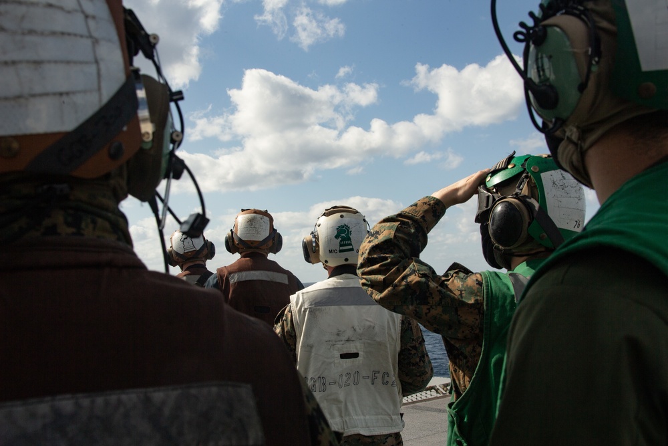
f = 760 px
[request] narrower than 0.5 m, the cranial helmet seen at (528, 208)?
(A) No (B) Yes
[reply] (B)
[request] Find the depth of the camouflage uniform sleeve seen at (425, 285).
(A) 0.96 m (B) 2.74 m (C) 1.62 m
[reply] (C)
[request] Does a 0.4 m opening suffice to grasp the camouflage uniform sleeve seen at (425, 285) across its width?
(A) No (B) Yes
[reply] (B)
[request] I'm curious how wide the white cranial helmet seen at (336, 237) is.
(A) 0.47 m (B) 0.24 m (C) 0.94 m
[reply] (B)
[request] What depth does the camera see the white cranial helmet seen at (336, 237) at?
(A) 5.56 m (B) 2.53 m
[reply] (B)
